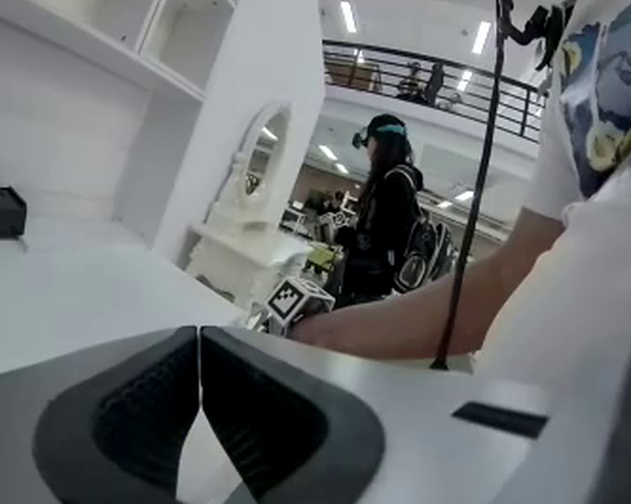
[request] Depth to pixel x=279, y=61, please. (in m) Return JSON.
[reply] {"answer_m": 1.470}
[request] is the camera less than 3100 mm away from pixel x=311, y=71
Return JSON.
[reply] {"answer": true}
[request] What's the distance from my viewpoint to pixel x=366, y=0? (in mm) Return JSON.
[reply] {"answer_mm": 4324}
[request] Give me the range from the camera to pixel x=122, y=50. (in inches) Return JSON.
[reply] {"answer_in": 15.5}
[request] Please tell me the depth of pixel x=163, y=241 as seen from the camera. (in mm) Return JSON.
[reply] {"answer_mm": 1193}
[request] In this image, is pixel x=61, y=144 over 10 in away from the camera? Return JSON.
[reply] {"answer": true}
